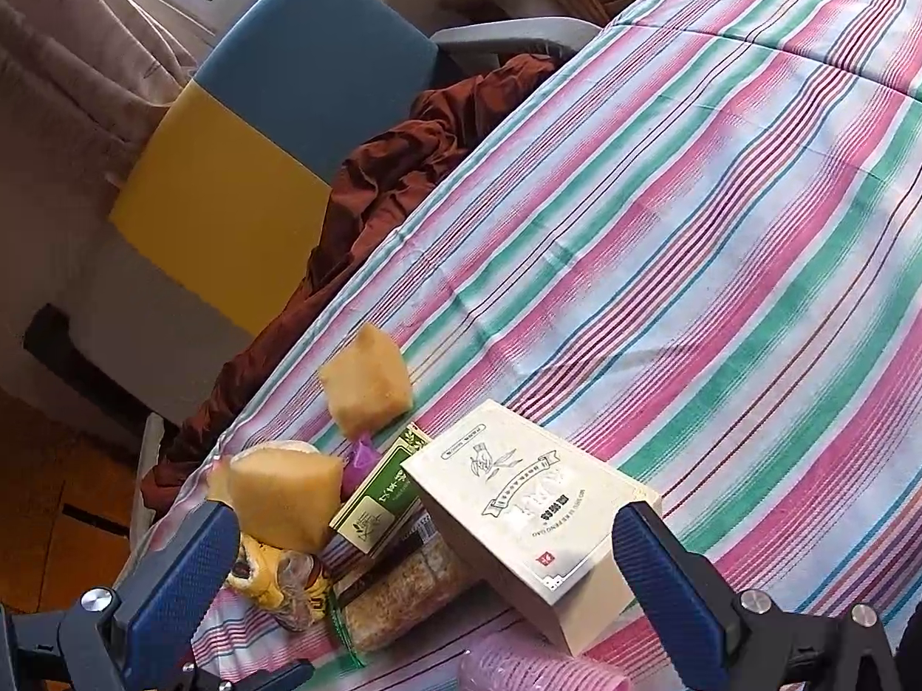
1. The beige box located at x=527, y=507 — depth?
~150 mm
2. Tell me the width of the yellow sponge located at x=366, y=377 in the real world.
~64 mm
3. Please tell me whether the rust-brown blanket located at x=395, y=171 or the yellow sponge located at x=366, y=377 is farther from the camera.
the rust-brown blanket
